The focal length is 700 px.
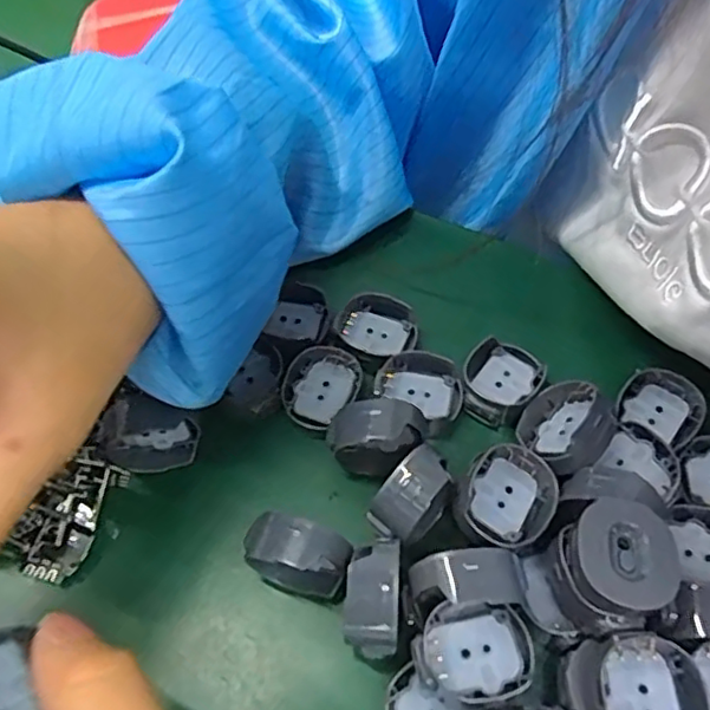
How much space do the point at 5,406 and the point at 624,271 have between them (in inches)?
7.31

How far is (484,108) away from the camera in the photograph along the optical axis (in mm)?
267

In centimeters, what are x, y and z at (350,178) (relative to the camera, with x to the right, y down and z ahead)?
(-0.2, -6.8, 26.7)

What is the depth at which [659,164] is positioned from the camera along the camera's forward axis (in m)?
0.209

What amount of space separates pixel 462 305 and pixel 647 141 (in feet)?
0.268

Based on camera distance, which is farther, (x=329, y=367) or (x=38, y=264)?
(x=329, y=367)

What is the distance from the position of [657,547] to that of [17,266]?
0.530 ft

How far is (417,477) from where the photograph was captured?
192mm

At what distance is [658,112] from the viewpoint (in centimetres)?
20.4

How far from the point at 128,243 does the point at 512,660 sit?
13.8cm

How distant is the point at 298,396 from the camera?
23.1cm

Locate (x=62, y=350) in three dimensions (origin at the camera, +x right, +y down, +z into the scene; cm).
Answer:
(-6.4, -0.1, 15.2)

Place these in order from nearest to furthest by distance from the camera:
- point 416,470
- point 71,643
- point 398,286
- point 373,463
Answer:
point 71,643
point 416,470
point 373,463
point 398,286

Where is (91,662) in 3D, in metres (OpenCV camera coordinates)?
(-0.048, 0.056, 0.127)

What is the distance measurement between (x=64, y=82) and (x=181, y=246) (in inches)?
2.24

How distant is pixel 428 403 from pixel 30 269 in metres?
0.128

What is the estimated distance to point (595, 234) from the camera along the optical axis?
9.56 inches

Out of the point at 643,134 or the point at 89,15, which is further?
the point at 89,15

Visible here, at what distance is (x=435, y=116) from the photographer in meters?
0.279

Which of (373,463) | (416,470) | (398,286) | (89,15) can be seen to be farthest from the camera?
(89,15)

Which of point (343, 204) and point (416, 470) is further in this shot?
point (343, 204)

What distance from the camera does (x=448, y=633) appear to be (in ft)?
0.573

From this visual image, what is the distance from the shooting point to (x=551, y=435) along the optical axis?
0.215m
